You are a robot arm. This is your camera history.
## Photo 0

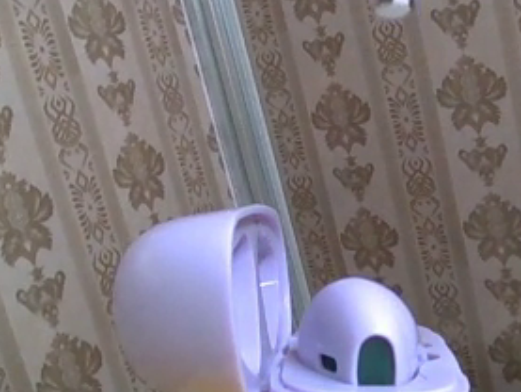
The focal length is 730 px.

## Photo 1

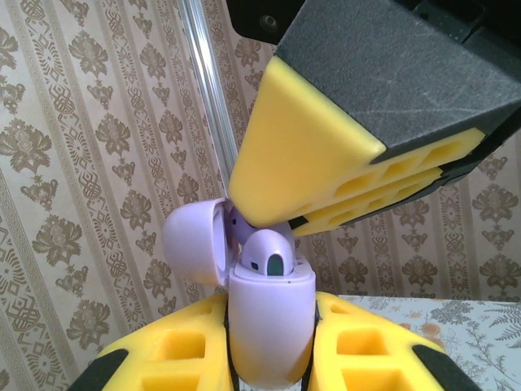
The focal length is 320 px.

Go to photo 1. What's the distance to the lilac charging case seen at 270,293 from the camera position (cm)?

6.5

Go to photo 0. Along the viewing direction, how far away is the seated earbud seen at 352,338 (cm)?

6.8

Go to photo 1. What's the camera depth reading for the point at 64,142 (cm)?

47.3

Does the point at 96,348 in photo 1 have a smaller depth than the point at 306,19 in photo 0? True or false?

true

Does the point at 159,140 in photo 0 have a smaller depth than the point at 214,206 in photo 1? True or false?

false

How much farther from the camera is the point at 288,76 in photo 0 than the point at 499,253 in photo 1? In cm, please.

19.1

